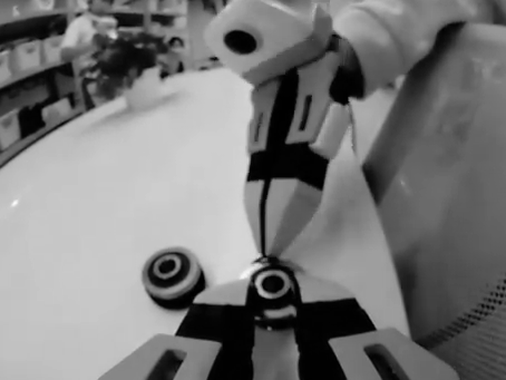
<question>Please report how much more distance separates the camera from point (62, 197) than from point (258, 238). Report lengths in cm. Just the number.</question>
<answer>13.1</answer>
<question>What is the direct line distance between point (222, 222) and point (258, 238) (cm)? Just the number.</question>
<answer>6.9</answer>
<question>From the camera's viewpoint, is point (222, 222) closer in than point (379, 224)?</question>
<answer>No.</answer>
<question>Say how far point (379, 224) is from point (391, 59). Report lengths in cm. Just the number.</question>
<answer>14.9</answer>
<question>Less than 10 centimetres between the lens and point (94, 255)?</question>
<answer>No.</answer>
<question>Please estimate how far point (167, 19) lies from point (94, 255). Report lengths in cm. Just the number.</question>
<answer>451.0</answer>
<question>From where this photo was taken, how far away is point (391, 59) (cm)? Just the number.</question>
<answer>16.4</answer>
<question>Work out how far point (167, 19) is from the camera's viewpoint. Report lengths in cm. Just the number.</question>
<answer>319.8</answer>
